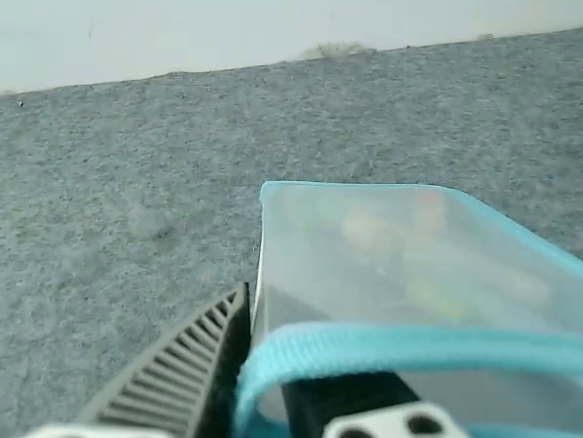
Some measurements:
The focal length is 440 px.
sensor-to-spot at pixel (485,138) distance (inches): 12.7
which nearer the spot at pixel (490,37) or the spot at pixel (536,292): spot at pixel (536,292)
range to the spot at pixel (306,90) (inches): 15.2
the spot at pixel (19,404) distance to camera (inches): 8.2
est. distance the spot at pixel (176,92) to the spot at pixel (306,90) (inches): 4.6
